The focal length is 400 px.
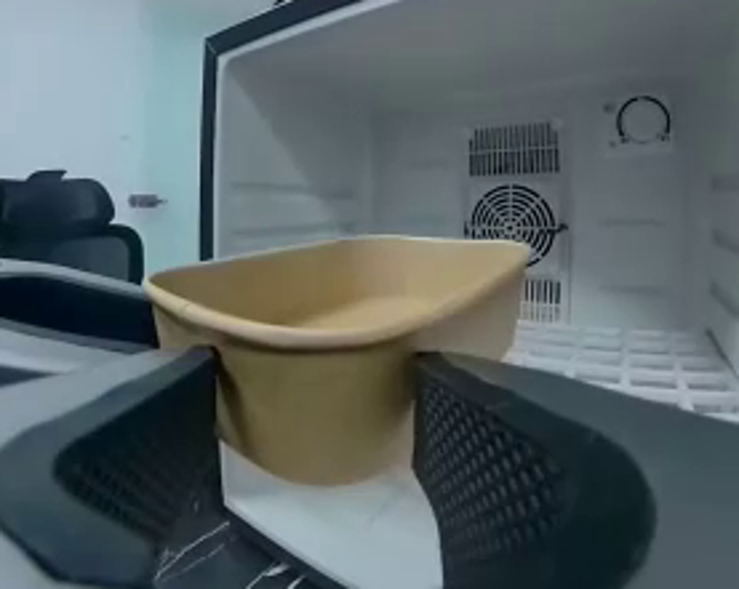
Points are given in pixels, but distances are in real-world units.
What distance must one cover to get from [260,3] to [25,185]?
2.090 metres

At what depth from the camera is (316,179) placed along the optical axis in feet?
1.298

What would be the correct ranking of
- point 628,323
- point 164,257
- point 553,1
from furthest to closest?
1. point 164,257
2. point 628,323
3. point 553,1

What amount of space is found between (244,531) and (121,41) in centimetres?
252.9

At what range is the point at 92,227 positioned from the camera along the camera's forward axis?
0.979 metres

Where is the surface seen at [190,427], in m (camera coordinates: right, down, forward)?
(-0.040, 0.033, 0.092)

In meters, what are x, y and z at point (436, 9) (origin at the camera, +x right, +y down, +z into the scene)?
(0.045, -0.166, 0.200)

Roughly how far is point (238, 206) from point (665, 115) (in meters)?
0.380

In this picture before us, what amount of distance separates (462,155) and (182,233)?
2203 mm

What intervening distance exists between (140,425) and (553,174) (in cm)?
38.3

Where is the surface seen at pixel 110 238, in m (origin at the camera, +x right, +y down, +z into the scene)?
(-0.748, -0.126, 1.031)

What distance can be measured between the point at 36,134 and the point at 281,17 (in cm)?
237.8

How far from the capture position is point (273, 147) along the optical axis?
34.1 centimetres

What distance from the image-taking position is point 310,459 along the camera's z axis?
0.366 ft

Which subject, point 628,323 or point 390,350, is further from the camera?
point 628,323

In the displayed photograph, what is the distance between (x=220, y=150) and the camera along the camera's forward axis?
0.299m

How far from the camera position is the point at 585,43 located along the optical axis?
235 millimetres

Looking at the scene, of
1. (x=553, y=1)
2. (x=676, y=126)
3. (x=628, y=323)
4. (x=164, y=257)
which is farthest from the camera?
(x=164, y=257)

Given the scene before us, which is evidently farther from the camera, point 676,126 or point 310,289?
point 676,126

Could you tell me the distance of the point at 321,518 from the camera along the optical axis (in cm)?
38.1

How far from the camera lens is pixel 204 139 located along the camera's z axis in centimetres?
30.7

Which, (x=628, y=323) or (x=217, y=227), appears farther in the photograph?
(x=628, y=323)

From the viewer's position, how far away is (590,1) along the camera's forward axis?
0.176 m
